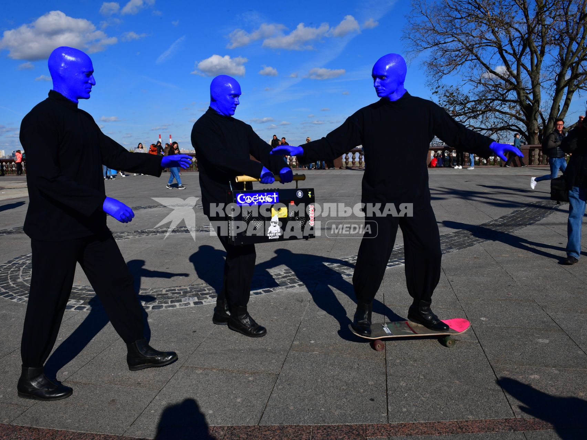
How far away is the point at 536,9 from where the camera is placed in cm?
2712

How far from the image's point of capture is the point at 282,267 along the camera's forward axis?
20.1ft

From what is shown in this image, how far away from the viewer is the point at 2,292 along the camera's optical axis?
17.0ft

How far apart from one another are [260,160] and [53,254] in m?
1.67

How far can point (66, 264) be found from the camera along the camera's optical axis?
9.70 feet

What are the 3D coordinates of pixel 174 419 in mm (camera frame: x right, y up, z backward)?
(-663, -1114, -2706)

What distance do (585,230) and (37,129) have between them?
776cm

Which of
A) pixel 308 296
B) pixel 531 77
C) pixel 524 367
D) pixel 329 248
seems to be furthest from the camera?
pixel 531 77

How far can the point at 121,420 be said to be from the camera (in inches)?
106

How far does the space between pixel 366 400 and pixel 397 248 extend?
4.29 meters

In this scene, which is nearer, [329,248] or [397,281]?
[397,281]

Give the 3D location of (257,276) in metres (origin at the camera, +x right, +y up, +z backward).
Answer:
(-0.42, -0.67, -5.70)

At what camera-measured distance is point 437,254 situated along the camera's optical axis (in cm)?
356

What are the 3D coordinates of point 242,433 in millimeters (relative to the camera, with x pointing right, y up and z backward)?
(-266, -1121, -2553)

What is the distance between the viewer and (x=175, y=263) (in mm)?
6461

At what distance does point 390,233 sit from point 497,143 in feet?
3.37

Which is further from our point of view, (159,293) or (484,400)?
(159,293)

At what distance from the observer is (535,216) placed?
9.32 metres

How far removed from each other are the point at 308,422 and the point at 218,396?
0.60 metres

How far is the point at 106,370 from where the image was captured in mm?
3337

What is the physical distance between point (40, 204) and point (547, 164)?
27473 mm

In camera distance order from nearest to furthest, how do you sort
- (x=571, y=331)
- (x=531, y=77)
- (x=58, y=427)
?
(x=58, y=427) → (x=571, y=331) → (x=531, y=77)

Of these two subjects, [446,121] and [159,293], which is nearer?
[446,121]
